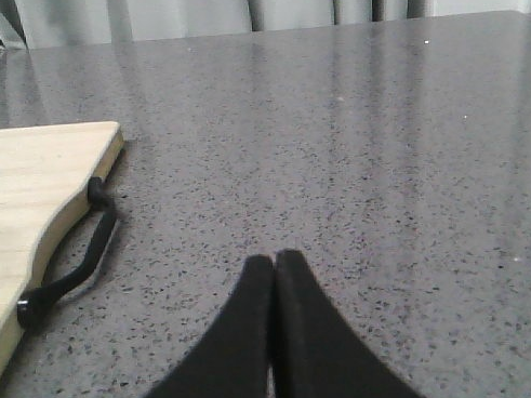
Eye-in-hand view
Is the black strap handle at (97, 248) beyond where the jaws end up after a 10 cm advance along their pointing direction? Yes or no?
Yes.
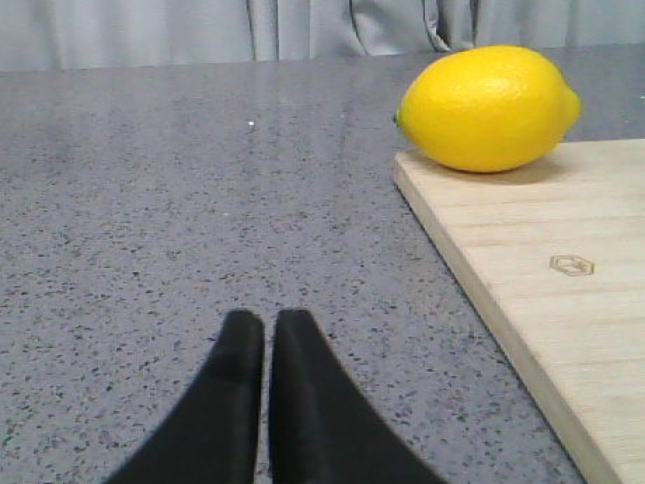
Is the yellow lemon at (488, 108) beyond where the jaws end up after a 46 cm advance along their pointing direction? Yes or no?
No.
